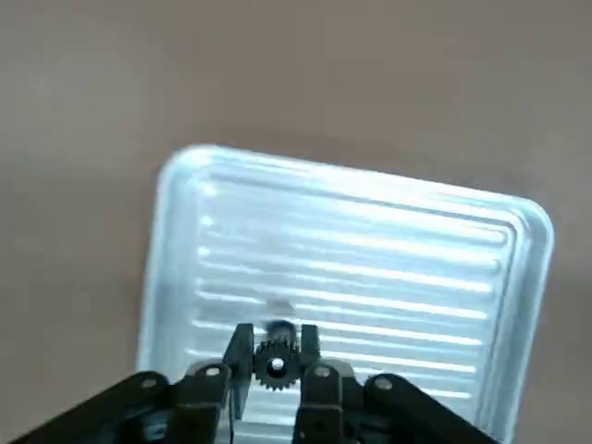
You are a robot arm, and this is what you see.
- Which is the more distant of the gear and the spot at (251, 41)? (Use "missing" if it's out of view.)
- The spot at (251, 41)
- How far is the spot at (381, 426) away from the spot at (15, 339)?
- ~9 in
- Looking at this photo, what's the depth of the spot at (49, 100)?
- ~8 in
